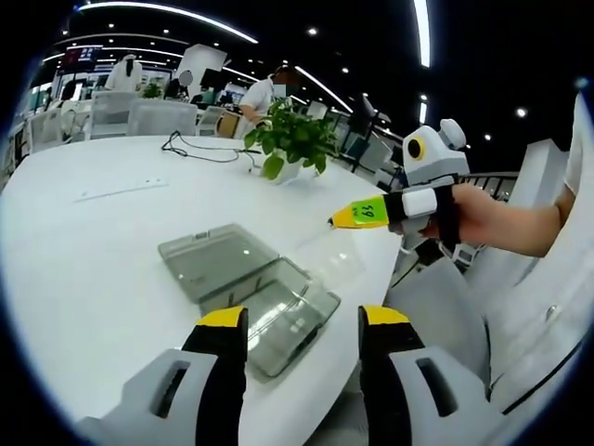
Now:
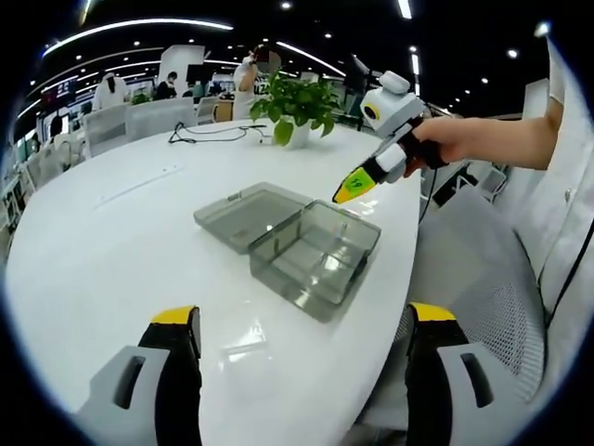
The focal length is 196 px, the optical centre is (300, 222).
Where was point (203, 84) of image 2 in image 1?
[215, 91]
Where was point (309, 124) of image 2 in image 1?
[301, 162]
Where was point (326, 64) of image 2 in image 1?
[337, 98]
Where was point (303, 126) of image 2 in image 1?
[293, 164]
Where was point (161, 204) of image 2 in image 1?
[135, 221]
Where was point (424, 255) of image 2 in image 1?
hidden
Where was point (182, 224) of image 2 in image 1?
[148, 250]
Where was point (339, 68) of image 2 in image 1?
[348, 104]
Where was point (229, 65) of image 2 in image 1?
[245, 78]
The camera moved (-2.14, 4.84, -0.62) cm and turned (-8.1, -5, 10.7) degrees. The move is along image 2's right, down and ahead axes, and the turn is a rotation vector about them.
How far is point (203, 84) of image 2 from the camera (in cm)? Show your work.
In image 1: (215, 91)
Lens distortion: too large to triangulate
Estimated depth ≈ 264.7 cm
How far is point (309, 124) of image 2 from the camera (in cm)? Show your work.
In image 1: (301, 162)
Lens distortion: too large to triangulate
Estimated depth ≈ 71.2 cm
